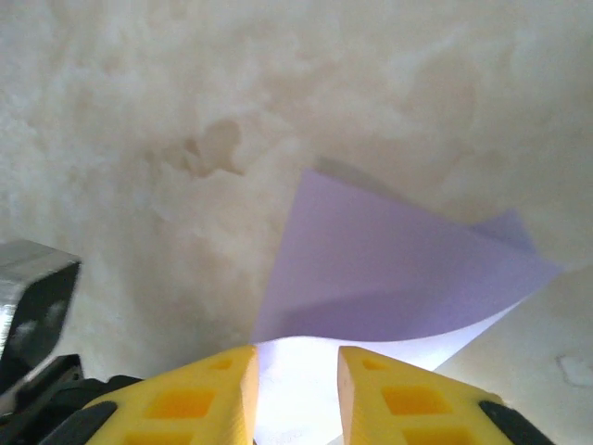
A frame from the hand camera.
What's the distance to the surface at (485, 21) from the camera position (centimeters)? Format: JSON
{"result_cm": 10.7}
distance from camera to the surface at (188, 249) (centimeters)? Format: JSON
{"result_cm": 18.8}
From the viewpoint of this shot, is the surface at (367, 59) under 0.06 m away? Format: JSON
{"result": false}
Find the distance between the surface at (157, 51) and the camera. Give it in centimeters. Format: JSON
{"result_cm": 20.1}
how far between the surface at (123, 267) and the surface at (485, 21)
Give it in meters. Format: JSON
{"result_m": 0.218}
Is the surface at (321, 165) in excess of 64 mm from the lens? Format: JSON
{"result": true}
